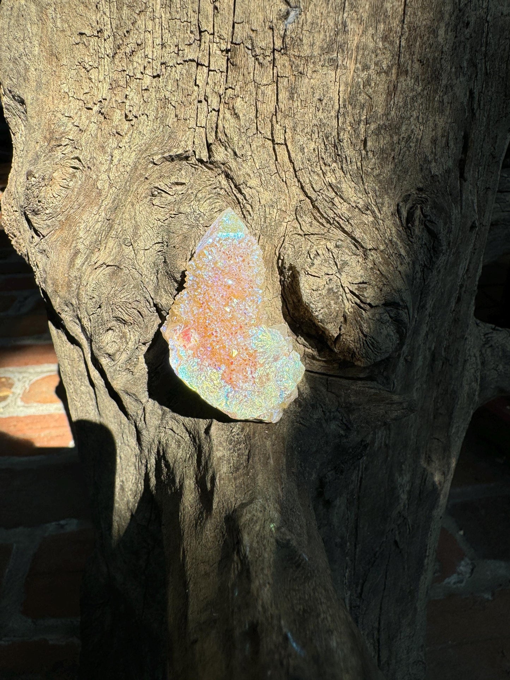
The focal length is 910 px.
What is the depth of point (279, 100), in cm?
21.7
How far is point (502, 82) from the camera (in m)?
0.234
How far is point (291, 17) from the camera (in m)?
0.210
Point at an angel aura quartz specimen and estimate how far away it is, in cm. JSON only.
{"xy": [231, 328], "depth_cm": 21.0}
